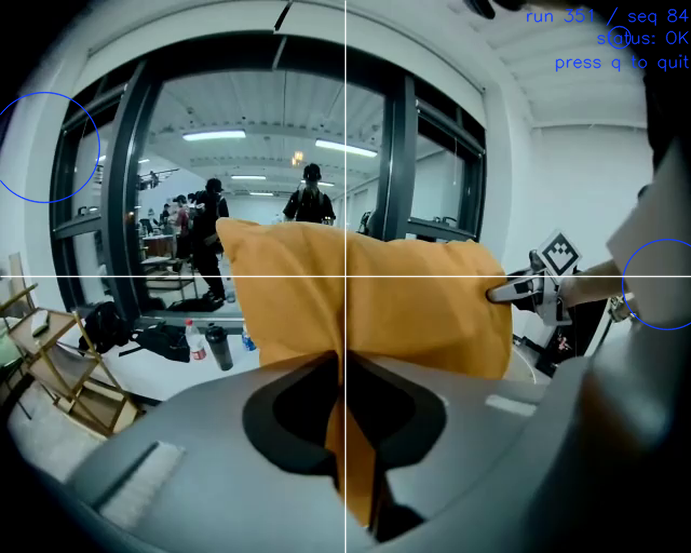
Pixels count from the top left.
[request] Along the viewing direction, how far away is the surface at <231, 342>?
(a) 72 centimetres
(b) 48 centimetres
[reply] (a)
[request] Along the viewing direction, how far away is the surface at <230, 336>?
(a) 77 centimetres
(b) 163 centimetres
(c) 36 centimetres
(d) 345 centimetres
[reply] (a)
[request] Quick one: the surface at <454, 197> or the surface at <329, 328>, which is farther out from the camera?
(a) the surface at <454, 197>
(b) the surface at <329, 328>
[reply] (a)
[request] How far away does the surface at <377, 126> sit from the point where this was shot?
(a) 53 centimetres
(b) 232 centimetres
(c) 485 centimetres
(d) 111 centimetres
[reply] (b)
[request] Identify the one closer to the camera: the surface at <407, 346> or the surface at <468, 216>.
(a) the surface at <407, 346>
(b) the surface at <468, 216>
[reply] (a)
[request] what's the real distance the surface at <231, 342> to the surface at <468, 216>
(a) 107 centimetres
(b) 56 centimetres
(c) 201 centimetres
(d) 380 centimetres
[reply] (c)
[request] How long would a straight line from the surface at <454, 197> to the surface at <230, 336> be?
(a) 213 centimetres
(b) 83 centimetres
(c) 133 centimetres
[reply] (a)
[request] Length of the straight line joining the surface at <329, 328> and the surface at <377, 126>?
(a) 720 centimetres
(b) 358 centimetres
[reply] (b)
